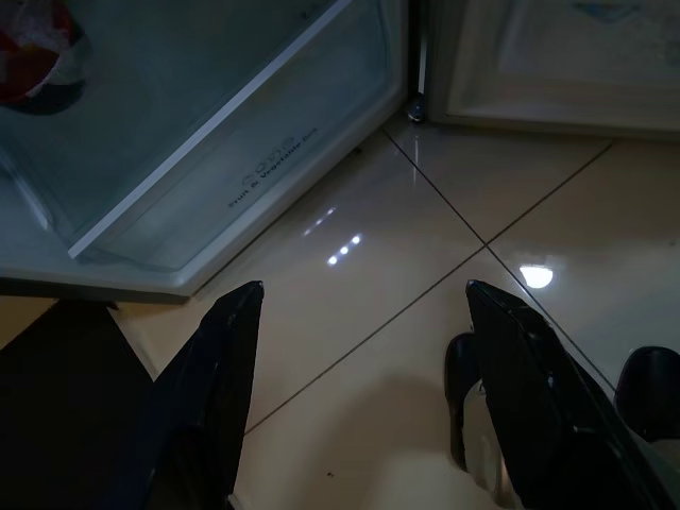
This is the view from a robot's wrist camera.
[request] Q: distance between the surface at (171,307) and the surface at (553,311)?
[reply] ~22 in
[request] What distance separates the surface at (475,28) from the camera?
[reply] About 16 in from the camera.
[request] How far is the surface at (336,370) from me, looking through this camera?
[reply] 25 in or so.
[request] How far into the scene is the surface at (171,307), counting from the camera?
[reply] Its depth is about 27 in.
[request] At what distance from the camera does the surface at (538,205) appear?
[reply] Close to 25 in.
[request] the camera and the surface at (391,149) less than 50 in apart?
[reply] Yes.
[request] Can you tell if the surface at (553,311) is more than 10 in away from the camera?
[reply] Yes.
